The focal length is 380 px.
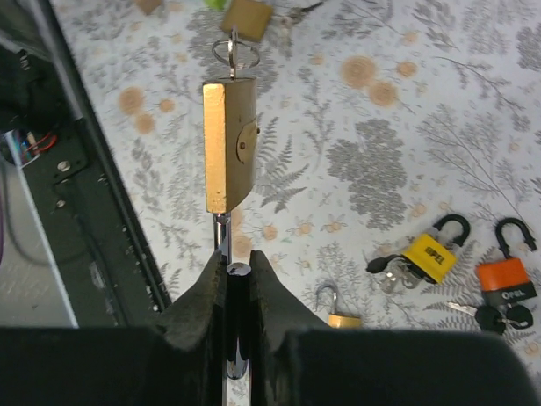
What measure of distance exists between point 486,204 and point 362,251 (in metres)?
0.143

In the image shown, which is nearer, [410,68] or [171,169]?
[410,68]

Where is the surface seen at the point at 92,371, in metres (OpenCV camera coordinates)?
(-0.015, 0.014, 0.031)

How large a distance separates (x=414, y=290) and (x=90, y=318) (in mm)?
420

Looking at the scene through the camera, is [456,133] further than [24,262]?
No

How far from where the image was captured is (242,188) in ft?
0.518

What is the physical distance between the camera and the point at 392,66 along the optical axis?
463 millimetres

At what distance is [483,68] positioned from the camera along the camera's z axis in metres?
0.446

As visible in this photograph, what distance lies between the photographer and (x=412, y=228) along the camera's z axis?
44.6cm

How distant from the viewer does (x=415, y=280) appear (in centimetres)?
43.1

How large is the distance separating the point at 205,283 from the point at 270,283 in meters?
0.018

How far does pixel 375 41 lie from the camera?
0.468 m

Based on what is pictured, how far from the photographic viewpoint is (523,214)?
0.429m

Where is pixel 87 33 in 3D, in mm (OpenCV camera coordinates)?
(-269, -248, 537)

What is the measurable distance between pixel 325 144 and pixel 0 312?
526mm

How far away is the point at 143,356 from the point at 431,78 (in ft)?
1.612

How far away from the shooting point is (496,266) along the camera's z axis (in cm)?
41.1

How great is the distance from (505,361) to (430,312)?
0.446 meters

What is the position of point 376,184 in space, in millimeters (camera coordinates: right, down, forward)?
(123, -21, 456)

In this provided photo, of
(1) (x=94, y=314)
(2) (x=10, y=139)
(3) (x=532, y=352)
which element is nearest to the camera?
(3) (x=532, y=352)

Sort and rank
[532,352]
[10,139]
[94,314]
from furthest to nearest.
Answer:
[10,139] > [94,314] > [532,352]

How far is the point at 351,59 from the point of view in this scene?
471 millimetres

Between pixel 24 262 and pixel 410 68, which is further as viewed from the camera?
pixel 24 262
